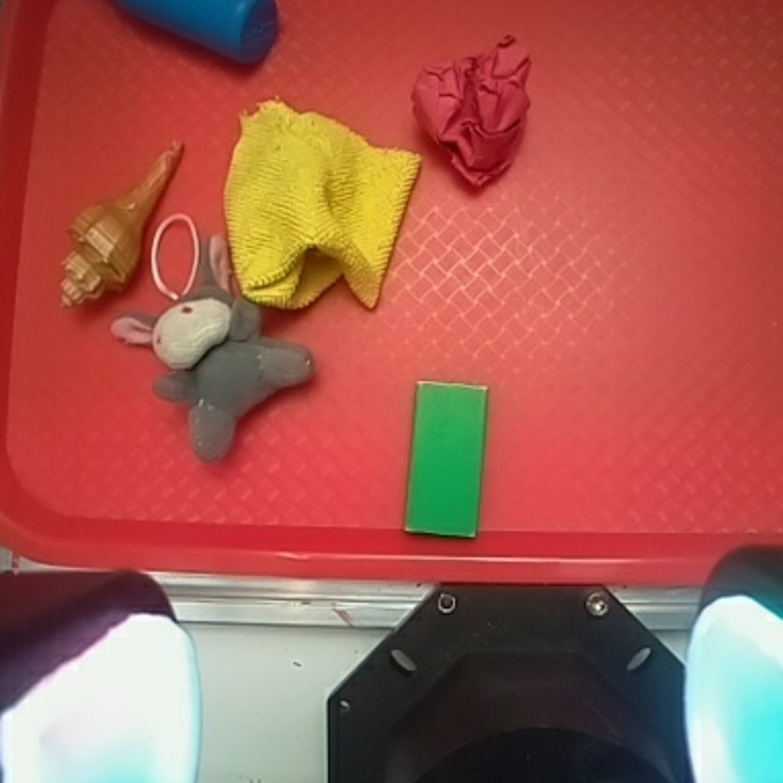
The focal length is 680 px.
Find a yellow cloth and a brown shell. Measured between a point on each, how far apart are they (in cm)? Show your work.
Yellow cloth: at (312, 205), depth ≈ 25.6 cm
Brown shell: at (113, 236), depth ≈ 28.0 cm
Offset across the image ≈ 8.8 cm
Depth offset = 28.0 - 25.6 = 2.4 cm
Total distance = sqrt(offset across the image^2 + depth offset^2) = sqrt(8.8^2 + 2.4^2) = 9.1 cm
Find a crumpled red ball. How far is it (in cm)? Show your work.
Location: (476, 107)
Opposite edges: (461, 60), (506, 168)
Span in the image = sqrt((506 - 461)^2 + (168 - 60)^2) = 117 px
Physical span ≈ 4.9 cm
Distance from the camera = focal length * physical span / span in the image = 680 * 4.9 / 117 = 28.5 cm
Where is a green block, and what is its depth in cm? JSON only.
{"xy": [445, 458], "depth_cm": 27.7}
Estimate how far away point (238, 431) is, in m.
0.29
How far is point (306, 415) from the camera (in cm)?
29.1
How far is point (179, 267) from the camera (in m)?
0.30
